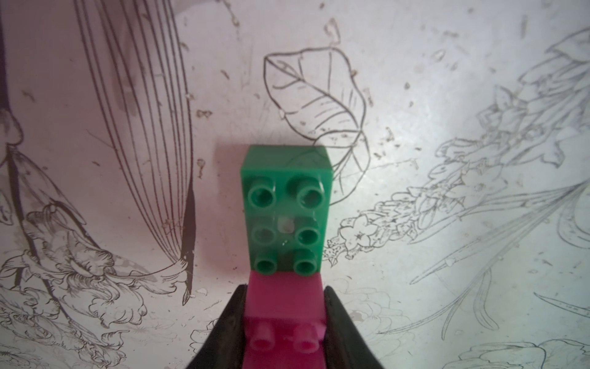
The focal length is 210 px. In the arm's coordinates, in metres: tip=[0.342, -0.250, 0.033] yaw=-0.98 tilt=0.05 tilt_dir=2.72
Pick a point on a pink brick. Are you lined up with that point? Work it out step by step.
Pink brick: pixel (286, 297)
Spot straight below the gripper: (285, 297)
Error right in the image ≈ 0.000 m
Error up in the image ≈ 0.009 m
Image right, in the arm's axes = (cos(yaw), sin(yaw)) = (cos(-0.98), sin(-0.98)) = (0.557, -0.830)
Image up, in the arm's axes = (-sin(yaw), cos(yaw)) = (0.830, 0.557)
Move = error right × image right + error up × image up = 0.000 × (0.557, -0.830) + 0.009 × (0.830, 0.557) = (0.007, 0.005) m
Target = tip + move = (0.342, -0.250) + (0.007, 0.005) = (0.349, -0.245) m
Distance to move = √(0.007² + 0.005²) = 0.009 m
Lined up (within 0.02 m)? 0.009 < 0.02, so yes
